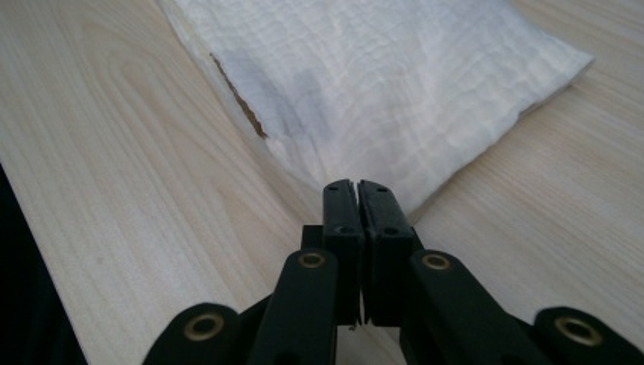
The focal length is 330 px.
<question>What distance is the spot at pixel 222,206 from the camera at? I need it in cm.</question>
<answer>about 13.2cm</answer>
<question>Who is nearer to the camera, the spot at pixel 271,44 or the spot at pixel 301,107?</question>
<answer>the spot at pixel 301,107</answer>
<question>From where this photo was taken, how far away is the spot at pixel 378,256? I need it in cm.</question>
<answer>about 7.3cm</answer>
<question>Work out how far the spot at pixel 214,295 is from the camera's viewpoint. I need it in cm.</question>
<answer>about 11.6cm</answer>
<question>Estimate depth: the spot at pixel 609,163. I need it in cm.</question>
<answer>about 12.7cm</answer>
